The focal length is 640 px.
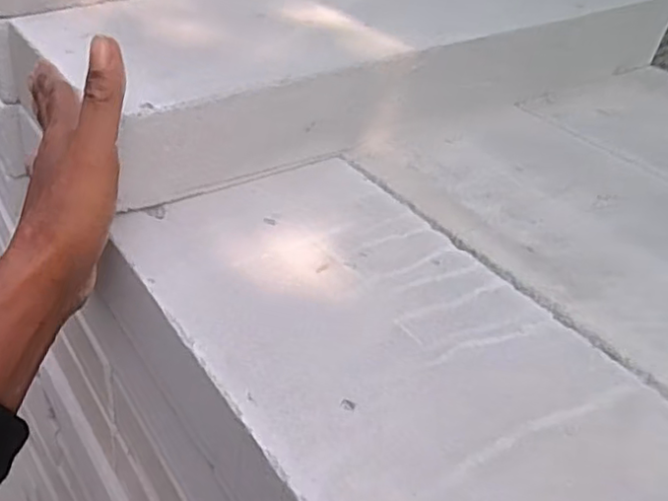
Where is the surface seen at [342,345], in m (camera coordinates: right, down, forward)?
(0.001, 0.051, 0.359)

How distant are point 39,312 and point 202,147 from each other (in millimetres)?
165

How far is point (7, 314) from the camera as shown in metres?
0.301

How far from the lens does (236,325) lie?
1.172 feet

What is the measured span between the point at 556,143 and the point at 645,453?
0.302 metres

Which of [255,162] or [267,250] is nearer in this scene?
[267,250]

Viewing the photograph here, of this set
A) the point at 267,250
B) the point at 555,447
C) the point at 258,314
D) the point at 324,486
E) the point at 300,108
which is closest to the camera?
the point at 324,486

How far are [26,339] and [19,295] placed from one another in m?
0.025

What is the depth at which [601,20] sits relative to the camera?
0.635 m

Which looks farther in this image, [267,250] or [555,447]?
[267,250]

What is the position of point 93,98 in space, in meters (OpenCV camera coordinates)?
(-0.126, -0.080, 0.318)

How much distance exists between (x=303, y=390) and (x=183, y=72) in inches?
9.16

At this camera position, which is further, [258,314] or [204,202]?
[204,202]

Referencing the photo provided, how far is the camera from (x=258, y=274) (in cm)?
39.5

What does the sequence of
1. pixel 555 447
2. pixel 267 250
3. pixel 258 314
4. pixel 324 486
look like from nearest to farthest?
pixel 324 486 → pixel 555 447 → pixel 258 314 → pixel 267 250

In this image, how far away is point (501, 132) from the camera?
1.904 ft

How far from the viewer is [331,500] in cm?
28.8

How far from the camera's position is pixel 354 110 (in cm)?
49.7

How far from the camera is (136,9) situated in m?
0.512

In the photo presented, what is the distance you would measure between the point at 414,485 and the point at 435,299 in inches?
4.97

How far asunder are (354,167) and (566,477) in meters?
0.262

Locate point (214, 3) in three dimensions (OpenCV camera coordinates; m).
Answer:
(-0.104, -0.212, 0.539)

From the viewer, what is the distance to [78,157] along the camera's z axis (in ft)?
1.025
